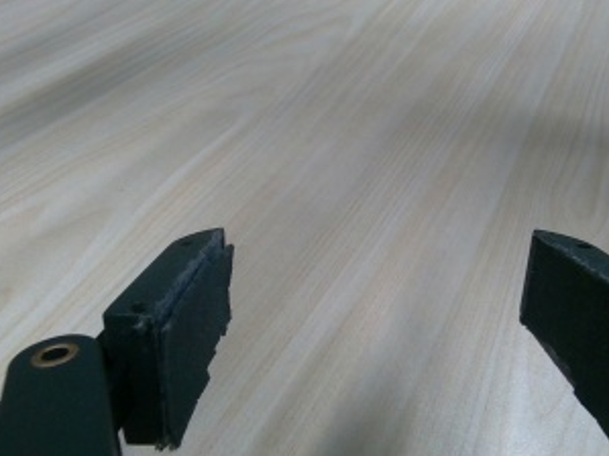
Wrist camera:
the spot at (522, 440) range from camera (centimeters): 12.6
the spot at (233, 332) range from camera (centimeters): 14.6
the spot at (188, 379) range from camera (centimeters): 7.8
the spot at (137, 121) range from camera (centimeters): 20.8
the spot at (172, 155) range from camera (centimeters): 19.5
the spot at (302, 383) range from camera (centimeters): 13.6
